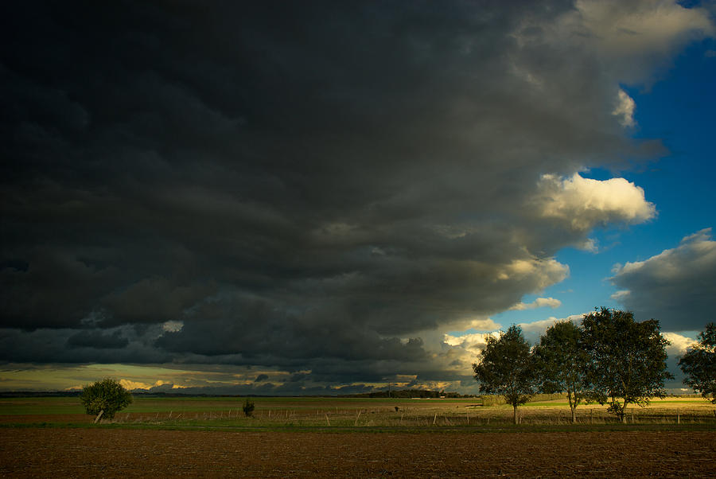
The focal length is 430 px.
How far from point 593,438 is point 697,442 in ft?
25.7

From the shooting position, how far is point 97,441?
43688 mm

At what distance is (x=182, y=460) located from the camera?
30688mm

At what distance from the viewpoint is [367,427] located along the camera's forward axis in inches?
2301

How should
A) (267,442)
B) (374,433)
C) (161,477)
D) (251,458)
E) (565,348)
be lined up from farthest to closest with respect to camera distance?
(565,348), (374,433), (267,442), (251,458), (161,477)

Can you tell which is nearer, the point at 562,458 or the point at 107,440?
the point at 562,458

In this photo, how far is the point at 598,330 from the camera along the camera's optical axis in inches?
2589

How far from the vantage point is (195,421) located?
78688 mm

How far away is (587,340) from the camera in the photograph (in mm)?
67688

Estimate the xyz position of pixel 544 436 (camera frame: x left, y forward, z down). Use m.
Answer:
(-18.29, 42.59, 19.31)

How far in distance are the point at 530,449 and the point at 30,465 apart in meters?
35.1

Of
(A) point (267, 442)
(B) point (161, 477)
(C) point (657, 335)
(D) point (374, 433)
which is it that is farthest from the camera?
(C) point (657, 335)

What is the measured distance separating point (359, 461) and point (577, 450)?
52.7ft

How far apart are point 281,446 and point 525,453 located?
66.9 ft

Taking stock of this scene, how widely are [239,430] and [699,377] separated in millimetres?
67334

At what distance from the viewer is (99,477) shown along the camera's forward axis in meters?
24.5

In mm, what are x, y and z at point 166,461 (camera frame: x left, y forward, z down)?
(13250, 30078, 15398)

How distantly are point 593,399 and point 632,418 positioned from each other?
8.14 m

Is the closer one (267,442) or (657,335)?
(267,442)

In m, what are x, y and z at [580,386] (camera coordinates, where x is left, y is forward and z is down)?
(-34.33, 67.06, 22.66)

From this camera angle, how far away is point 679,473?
72.2ft

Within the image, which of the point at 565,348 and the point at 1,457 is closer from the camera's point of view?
the point at 1,457

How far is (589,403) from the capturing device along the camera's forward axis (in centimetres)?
6612
